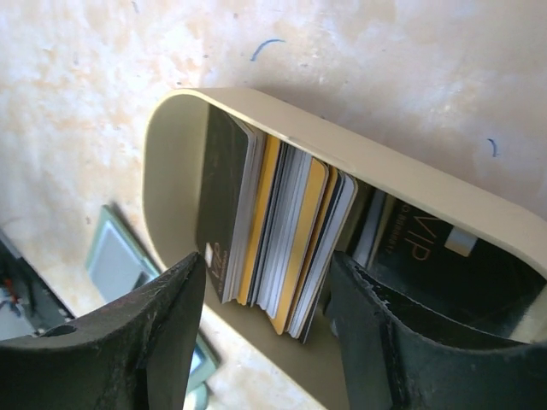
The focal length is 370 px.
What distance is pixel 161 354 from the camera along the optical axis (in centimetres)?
8.8

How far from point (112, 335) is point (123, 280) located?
266mm

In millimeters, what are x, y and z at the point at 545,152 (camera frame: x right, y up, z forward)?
(88, 17, 117)

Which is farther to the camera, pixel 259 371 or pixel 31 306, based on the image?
pixel 31 306

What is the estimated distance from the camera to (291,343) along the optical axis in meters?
0.168

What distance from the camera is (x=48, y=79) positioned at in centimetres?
32.1

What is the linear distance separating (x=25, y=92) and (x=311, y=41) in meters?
0.331

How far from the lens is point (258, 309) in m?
0.181

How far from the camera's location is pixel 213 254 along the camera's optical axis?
18.2 cm

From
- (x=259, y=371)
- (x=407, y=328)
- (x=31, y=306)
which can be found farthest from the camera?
(x=31, y=306)

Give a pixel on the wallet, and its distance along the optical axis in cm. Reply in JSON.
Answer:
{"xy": [115, 257], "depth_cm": 31.0}

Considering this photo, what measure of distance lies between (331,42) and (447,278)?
0.341 feet

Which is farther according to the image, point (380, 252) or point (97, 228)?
point (97, 228)

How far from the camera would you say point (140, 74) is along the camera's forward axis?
0.779 ft

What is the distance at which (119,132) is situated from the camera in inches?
10.75

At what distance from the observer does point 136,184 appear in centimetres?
27.7

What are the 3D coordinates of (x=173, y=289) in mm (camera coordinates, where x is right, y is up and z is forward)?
(-28, -23, 101)

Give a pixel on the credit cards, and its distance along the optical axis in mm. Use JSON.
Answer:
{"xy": [281, 222], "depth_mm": 152}

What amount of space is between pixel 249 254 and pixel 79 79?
0.221 meters
